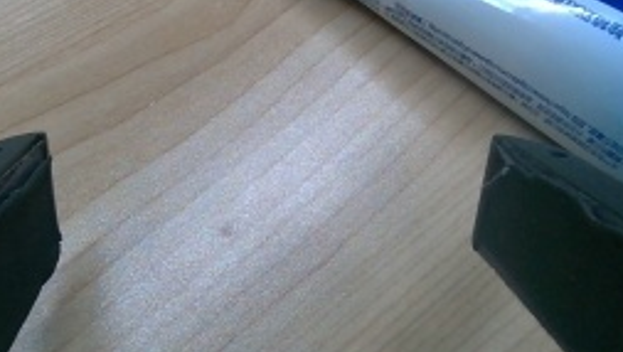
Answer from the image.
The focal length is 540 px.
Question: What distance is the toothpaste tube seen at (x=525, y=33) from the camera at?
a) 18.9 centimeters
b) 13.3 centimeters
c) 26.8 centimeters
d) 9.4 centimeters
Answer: b

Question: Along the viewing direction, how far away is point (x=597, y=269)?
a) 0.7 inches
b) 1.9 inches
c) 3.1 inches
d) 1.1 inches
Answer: c

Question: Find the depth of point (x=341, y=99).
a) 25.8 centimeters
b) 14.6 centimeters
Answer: b

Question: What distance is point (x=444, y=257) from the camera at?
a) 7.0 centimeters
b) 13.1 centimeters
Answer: b

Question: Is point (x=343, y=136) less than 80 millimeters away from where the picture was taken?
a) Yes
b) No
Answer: b

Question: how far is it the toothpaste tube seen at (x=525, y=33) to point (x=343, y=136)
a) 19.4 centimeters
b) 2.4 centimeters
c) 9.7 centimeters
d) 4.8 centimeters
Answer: d

